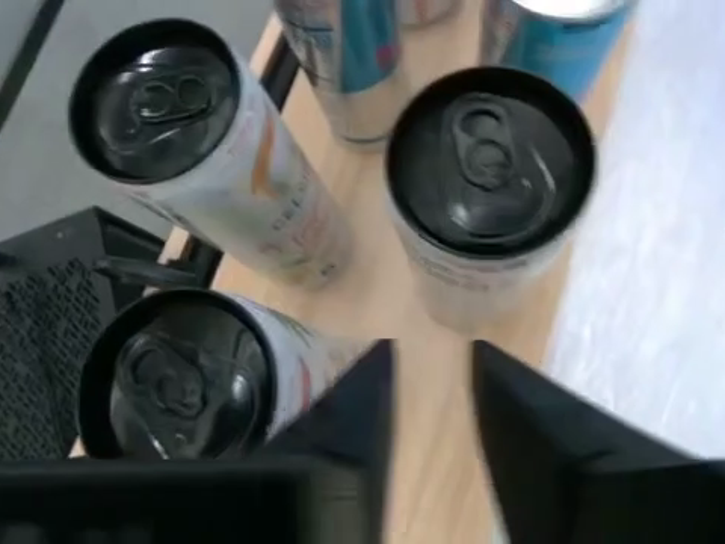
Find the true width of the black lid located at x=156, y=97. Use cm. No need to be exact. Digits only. 5
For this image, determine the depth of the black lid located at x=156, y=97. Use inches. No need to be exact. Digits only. 6
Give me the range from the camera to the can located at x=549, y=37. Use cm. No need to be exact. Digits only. 17
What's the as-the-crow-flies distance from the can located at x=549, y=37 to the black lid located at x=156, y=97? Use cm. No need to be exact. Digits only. 13
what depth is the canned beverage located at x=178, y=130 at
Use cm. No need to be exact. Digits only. 14
